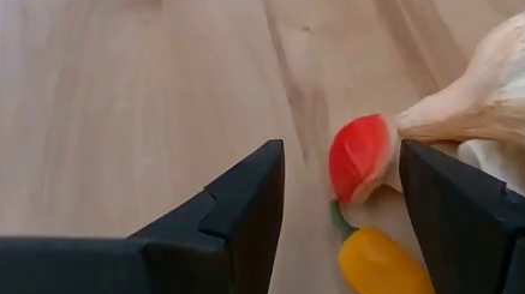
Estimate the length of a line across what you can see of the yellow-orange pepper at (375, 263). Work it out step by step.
Real span ~ 1.7 cm
Opposite edges: (352, 287), (395, 244)
Apparent span = sqrt((395 - 352)**2 + (287 - 244)**2) = 61 px
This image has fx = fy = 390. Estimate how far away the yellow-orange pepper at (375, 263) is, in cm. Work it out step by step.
Depth = focal length * real span / apparent span = 390 * 1.7 / 61 = 10.9 cm
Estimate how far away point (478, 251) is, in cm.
6.8
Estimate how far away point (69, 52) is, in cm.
17.4
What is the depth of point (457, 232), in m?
0.07
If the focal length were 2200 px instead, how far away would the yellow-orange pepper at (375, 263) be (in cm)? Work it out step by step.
Depth = focal length * real span / apparent span = 2200 * 1.7 / 61 = 61.3 cm
